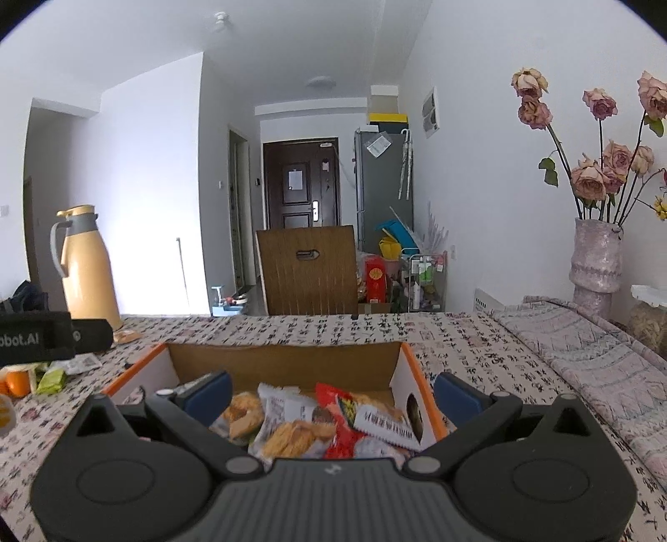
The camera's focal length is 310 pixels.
Prompt: Estimate how far from the lens pixel <427, 111> is.
A) 3.88 meters B) 7.75 meters C) 15.46 meters D) 1.94 meters
Response: D)

Prompt: If I'm looking through this camera, how far away is pixel <412, 145>?
A) 1.21 meters B) 0.55 meters C) 0.25 meters D) 2.64 meters
Response: D)

Prompt: Camera distance of pixel <409, 363>?
A) 0.32 meters B) 1.37 meters C) 0.16 meters D) 0.67 meters
Response: A)

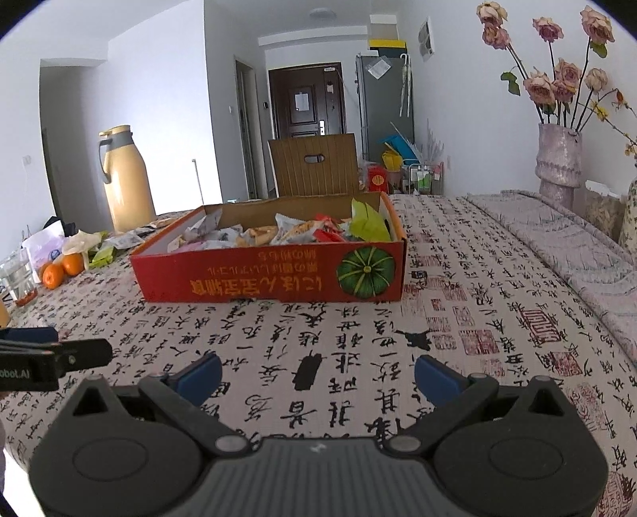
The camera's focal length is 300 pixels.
Prompt: Estimate how far from the lens pixel <546, 116> is.
A) 0.30 meters B) 0.72 meters C) 0.47 meters
Response: C)

Prompt: If I'm looking through this camera, how far away is pixel <393, 238>?
A) 0.32 meters B) 0.11 meters C) 0.19 meters
Response: A)

Prompt: Camera distance of pixel <241, 76>?
A) 12.51 meters B) 6.22 meters C) 3.09 meters D) 1.53 meters
Response: C)

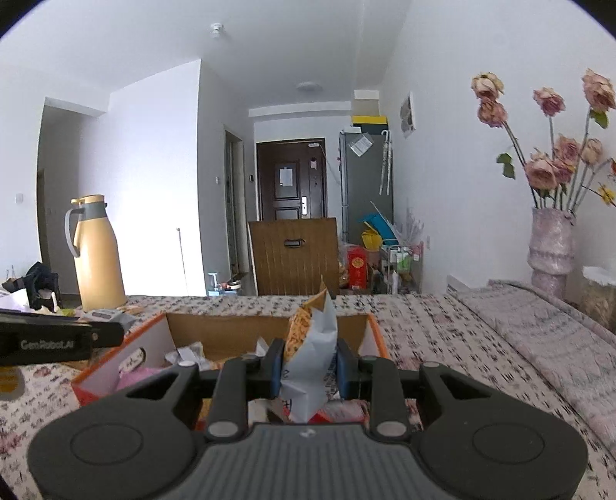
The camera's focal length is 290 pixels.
Prompt: Estimate how far from the lens pixel <111, 209> is.
A) 6.04 meters B) 9.13 meters C) 2.65 meters D) 4.00 meters
Response: C)

Prompt: If I'm looking through this camera, how far away is pixel <353, 77>?
A) 0.61 meters B) 2.92 meters C) 0.28 meters D) 1.33 meters
Response: B)

Prompt: Camera distance of pixel <354, 92>?
A) 7.67 meters B) 5.00 meters C) 3.26 meters
Response: C)

